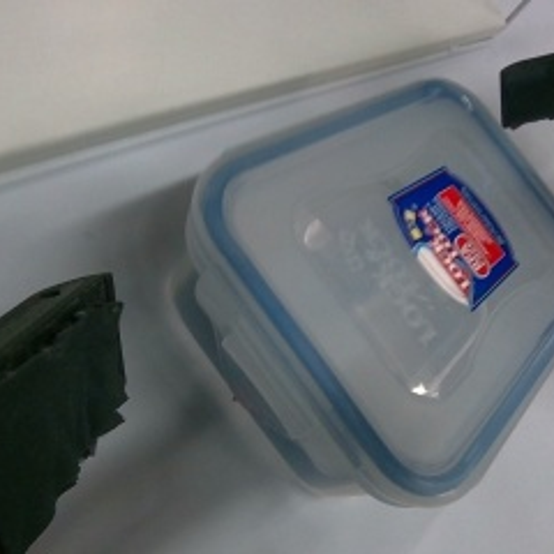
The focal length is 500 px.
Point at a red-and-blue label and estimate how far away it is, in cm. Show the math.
Position in the image: (455, 236)
Endpoints: (412, 185), (497, 288)
Size in pixels = sqrt((497 - 412)^2 + (288 - 185)^2) = 134 px
Real size ≈ 3.7 cm
Depth = focal length * real size / size in pixels = 500 * 3.7 / 134 = 13.8 cm
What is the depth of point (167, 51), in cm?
16.5
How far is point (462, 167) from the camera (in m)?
0.152
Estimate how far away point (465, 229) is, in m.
0.139
